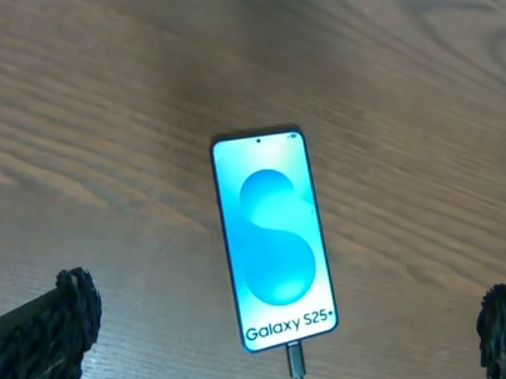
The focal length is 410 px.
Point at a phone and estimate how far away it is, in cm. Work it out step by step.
Position in the image: (281, 285)
Opposite edges: (254, 130), (292, 340)
Size in pixels = √((292 − 254)² + (340 − 130)²) = 213 px
Physical size ≈ 16.0 cm
Depth = focal length × physical size / size in pixels = 410 × 16.0 / 213 = 30.8 cm
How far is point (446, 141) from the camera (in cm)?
37.8
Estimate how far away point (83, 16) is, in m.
0.299
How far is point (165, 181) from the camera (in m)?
0.299
